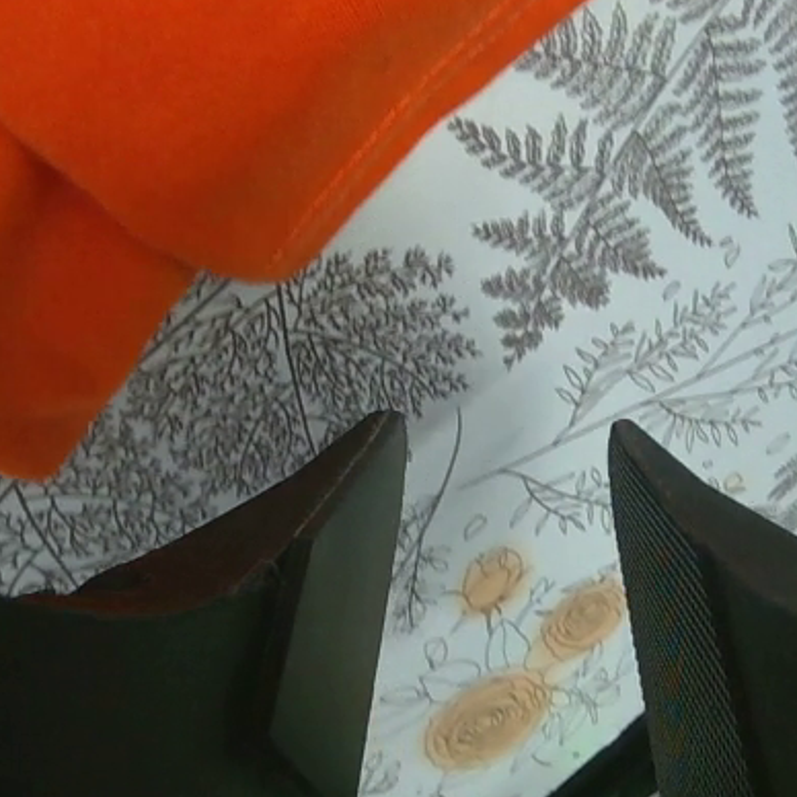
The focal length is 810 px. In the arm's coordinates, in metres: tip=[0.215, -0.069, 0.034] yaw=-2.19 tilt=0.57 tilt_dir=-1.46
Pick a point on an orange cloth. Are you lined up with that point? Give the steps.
Orange cloth: at (157, 54)
Going straight down, the gripper lands at: (454, 376)
Gap right in the image ~ -0.045 m
Gap up in the image ~ 0.072 m
Image right, in the arm's axes = (cos(yaw), sin(yaw)) = (cos(-2.19), sin(-2.19)) = (-0.580, -0.814)
Image up, in the arm's axes = (-sin(yaw), cos(yaw)) = (0.814, -0.580)
Move = gap right * image right + gap up * image up = -0.045 * (-0.580, -0.814) + 0.072 * (0.814, -0.580) = (0.085, -0.005) m
Goal = tip + move = (0.215, -0.069) + (0.085, -0.005) = (0.300, -0.074) m
Distance to move = sqrt(0.085**2 + (-0.005)**2) = 0.085 m
Lined up (within 0.02 m)? 0.085 >= 0.02, so no
